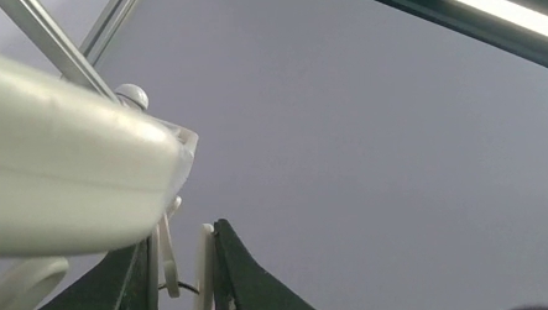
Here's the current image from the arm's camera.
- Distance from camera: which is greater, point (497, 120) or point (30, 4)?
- Point (497, 120)
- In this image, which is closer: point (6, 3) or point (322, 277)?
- Point (6, 3)
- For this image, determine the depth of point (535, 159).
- 80.4 centimeters
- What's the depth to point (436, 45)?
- 84.6 centimeters
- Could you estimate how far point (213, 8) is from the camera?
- 83.2 centimeters
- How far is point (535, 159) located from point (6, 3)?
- 74.4 centimeters
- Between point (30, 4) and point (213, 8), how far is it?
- 58.4 centimeters
